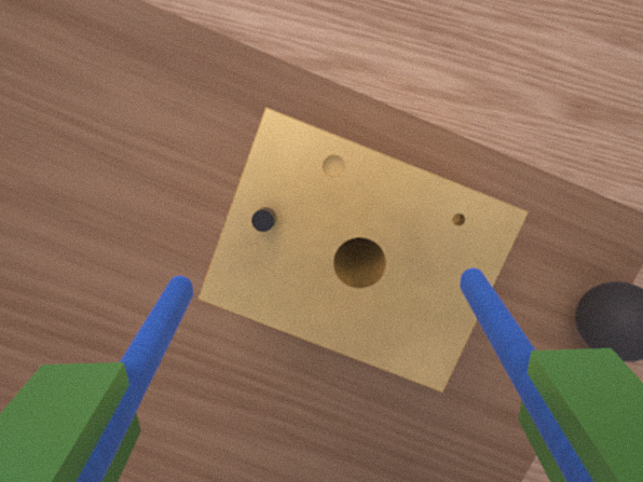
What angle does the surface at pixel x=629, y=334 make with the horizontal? approximately 21 degrees
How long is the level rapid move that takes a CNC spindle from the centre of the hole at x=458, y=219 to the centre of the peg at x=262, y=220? approximately 73 millimeters
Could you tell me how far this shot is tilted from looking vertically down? approximately 12 degrees
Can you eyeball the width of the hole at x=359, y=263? approximately 20 millimeters
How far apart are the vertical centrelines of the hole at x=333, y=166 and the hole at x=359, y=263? approximately 38 millimeters
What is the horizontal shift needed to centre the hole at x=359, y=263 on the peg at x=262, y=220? approximately 40 millimeters
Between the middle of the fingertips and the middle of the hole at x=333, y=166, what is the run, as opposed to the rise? approximately 36 millimeters
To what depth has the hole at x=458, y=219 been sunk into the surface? approximately 7 millimeters
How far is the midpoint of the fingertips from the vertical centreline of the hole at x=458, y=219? approximately 51 millimeters
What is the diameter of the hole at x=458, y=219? approximately 5 millimeters
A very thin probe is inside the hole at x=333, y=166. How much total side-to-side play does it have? approximately 8 millimeters
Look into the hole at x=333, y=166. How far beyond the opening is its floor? approximately 4 millimeters
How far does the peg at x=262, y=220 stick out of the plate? approximately 7 millimeters
